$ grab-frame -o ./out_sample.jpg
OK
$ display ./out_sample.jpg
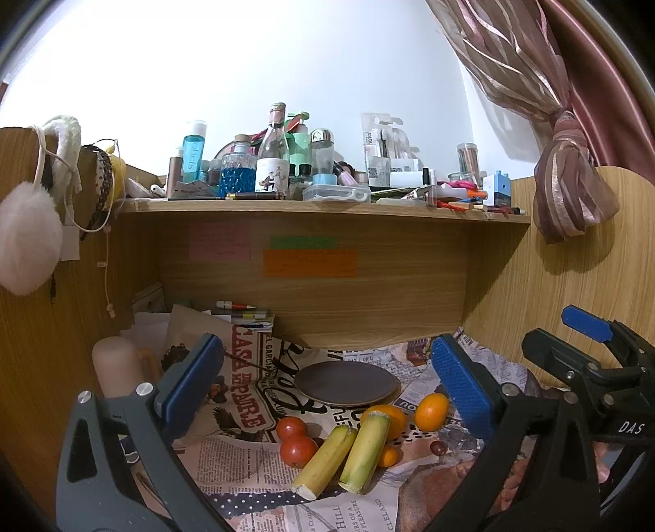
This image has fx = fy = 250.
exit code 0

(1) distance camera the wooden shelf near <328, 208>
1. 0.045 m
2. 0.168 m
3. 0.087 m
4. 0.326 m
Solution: 4
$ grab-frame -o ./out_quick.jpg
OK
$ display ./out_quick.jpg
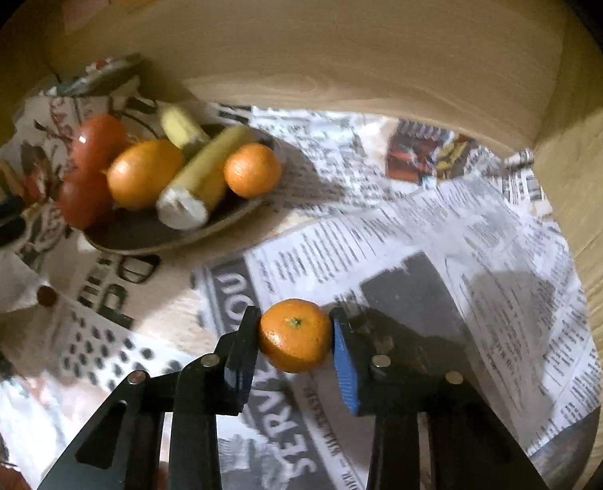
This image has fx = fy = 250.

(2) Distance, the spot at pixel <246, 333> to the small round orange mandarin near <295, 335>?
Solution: 0.020 m
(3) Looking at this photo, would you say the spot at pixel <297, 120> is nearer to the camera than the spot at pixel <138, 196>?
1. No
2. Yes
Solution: 1
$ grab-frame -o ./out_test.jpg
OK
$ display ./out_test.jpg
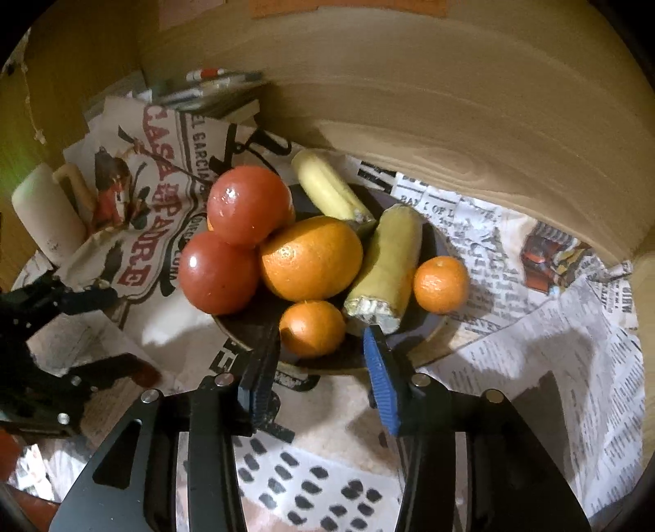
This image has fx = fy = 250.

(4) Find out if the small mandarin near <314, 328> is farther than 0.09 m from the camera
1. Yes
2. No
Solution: 1
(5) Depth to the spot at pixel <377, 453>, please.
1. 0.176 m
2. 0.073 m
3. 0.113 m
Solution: 3
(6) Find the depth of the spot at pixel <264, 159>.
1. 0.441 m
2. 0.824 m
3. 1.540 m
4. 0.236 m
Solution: 4
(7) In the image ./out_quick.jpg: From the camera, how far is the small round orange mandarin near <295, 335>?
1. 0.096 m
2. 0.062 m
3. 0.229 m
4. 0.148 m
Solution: 1
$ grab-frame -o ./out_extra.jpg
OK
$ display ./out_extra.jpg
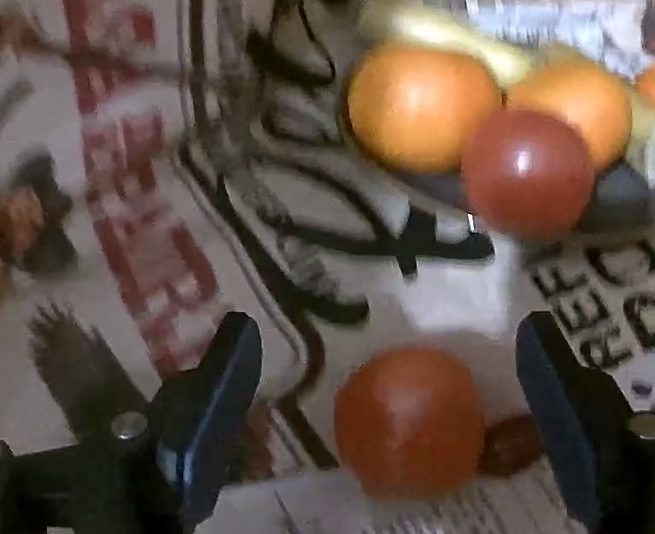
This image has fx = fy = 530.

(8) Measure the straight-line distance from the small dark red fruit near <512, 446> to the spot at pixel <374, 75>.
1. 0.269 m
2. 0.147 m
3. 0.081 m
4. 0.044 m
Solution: 2
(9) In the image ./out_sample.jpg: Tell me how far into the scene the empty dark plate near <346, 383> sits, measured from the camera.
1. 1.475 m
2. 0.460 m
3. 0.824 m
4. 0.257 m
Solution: 2
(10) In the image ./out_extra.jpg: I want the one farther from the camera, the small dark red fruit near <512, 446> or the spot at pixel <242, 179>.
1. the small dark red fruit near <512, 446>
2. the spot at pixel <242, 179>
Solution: 2
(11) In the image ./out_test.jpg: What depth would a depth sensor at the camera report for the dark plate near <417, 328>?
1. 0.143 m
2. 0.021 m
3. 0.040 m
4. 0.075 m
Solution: 1
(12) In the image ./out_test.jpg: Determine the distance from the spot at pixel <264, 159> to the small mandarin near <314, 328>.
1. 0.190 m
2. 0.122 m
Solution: 1
